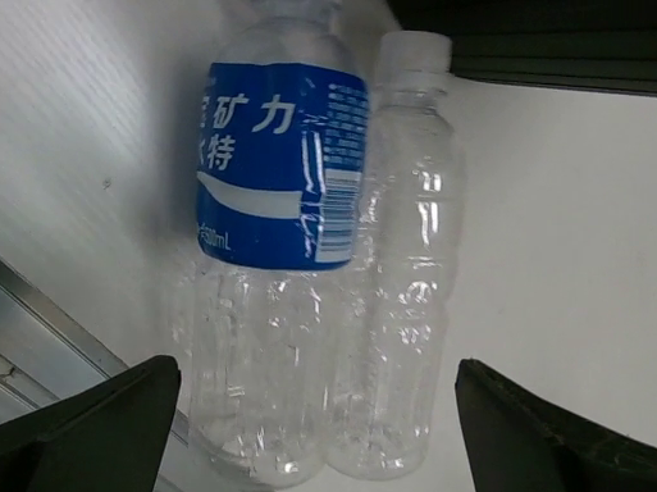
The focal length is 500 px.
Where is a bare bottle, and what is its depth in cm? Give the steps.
Location: (400, 295)
Edge pixels: (368, 479), (437, 34)
Size in the image = √((437 − 368)² + (479 − 34)²) = 450 px
Physical size ≈ 20.8 cm
Depth = focal length × physical size ÷ size in the image = 500 × 20.8 ÷ 450 = 23.1 cm
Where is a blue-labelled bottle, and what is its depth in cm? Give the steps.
Location: (270, 256)
Edge pixels: (198, 236), (352, 248)
Size in the image = √((352 − 198)² + (248 − 236)²) = 154 px
Physical size ≈ 5.5 cm
Depth = focal length × physical size ÷ size in the image = 500 × 5.5 ÷ 154 = 17.9 cm
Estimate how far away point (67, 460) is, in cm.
9.0
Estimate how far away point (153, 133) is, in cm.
19.1
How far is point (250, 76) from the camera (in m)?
0.158
